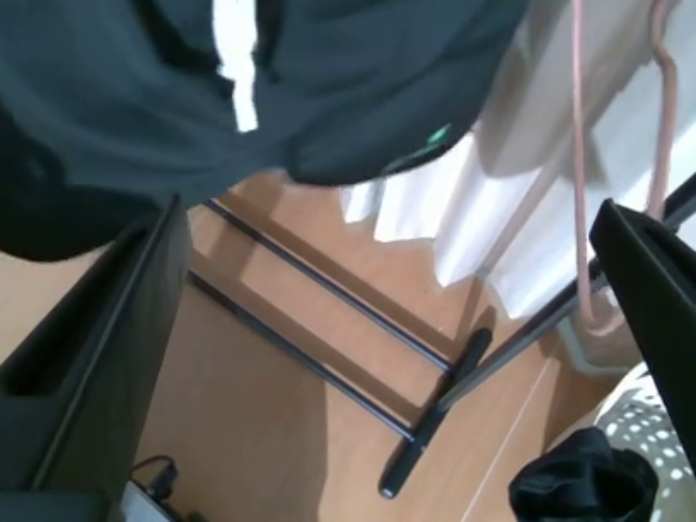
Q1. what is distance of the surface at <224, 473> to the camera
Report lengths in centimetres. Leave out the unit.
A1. 108.4

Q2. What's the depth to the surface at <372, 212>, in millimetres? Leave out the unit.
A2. 1246

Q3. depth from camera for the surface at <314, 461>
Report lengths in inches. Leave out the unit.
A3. 43.4

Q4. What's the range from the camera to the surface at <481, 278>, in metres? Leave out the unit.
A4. 1.248

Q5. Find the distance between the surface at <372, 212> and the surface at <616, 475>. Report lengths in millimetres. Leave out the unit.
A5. 700

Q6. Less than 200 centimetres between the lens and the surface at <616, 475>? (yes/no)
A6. yes

